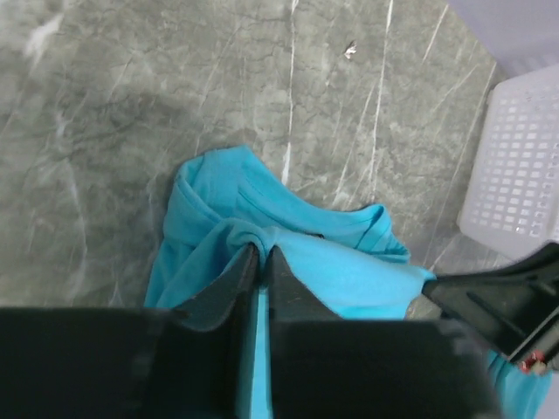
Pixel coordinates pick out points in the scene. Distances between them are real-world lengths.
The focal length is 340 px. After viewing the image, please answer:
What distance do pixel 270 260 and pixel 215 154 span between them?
8.8 centimetres

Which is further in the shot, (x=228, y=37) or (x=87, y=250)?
(x=228, y=37)

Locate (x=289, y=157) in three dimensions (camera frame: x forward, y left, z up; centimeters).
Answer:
(23.0, -0.8, 3.6)

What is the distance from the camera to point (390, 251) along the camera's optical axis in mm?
323

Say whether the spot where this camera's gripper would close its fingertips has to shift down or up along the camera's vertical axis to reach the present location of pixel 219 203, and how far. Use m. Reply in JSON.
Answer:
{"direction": "up", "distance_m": 0.022}

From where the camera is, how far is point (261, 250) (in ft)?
0.457

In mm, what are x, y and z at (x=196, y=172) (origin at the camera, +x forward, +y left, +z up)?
(183, 44, 21)

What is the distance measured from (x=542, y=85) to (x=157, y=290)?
17.23 inches

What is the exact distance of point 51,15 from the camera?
133 mm

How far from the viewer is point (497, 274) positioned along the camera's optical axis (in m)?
0.275

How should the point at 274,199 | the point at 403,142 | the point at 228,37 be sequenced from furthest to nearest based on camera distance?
the point at 403,142
the point at 274,199
the point at 228,37

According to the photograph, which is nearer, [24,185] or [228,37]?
[24,185]

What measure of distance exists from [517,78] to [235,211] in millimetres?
395

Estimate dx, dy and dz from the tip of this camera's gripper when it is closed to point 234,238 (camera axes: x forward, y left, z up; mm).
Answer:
(6, 14, 5)

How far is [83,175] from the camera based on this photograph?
5.99 inches

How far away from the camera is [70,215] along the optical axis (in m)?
0.152

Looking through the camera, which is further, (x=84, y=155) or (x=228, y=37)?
(x=228, y=37)

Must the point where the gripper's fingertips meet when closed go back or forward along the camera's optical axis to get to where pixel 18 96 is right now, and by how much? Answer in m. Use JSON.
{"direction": "back", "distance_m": 0.018}

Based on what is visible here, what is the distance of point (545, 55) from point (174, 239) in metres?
0.459

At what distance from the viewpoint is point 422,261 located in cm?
40.0

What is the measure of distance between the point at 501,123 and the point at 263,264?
0.406 metres

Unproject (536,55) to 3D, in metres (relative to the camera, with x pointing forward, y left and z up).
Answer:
(0.390, -0.298, 0.180)

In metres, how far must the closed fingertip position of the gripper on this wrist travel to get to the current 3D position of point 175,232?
0.053

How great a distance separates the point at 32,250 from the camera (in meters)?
0.145

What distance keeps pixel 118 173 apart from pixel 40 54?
55 millimetres

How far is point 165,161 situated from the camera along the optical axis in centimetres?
17.5

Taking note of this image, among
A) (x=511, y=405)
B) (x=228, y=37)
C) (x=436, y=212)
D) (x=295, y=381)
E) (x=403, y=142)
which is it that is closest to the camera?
(x=295, y=381)
